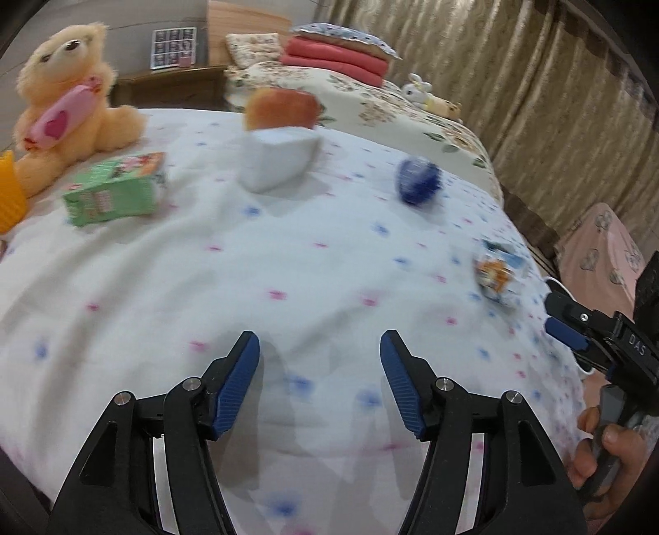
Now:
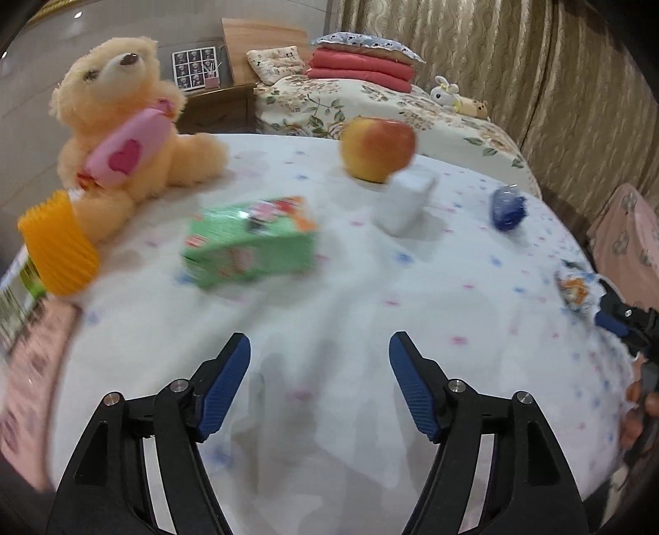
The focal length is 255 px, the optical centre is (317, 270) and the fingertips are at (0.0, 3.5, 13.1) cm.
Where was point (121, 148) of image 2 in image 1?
[54, 117]
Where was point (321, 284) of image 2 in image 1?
[156, 226]
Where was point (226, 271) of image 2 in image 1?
[92, 212]
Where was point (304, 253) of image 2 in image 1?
[145, 198]
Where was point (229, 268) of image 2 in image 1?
[94, 210]
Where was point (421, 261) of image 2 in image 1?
[271, 216]
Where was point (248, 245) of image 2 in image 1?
[102, 189]
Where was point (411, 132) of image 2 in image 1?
[310, 100]
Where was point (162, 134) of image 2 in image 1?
[88, 106]
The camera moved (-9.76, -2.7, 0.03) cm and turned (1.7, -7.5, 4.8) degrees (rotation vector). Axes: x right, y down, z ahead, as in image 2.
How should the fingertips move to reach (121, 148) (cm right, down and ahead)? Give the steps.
In image 1: (54, 117)
Lens distortion: too large to triangulate
Depth by eye ≈ 14.1 cm
Right of the camera ≈ -15.8 cm
Down from the camera ≈ -9.9 cm
From the fingertips = (right, down, depth) - fingertips = (-15.8, -9.9, 14.1) - (0.0, 3.5, 13.1) = (-15.8, -13.4, 1.0) cm
Is that point where the fingertips would close? no
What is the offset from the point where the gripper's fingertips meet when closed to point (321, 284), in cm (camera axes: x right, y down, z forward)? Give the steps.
In image 1: (156, 226)
Lens distortion: too large to triangulate
Depth by eye ≈ 16.8 cm
Right of the camera = (x - centre x) × depth / focal length = (321 - 317) × 16.8 / 255 = 0.3 cm
Down from the camera = (y - centre y) × depth / focal length = (284 - 270) × 16.8 / 255 = 0.9 cm
From the fingertips = (right, down, depth) - fingertips = (0.3, 0.9, 16.8) - (0.0, 3.5, 13.1) = (0.3, -2.6, 3.7) cm
Is that point where the fingertips would close? no
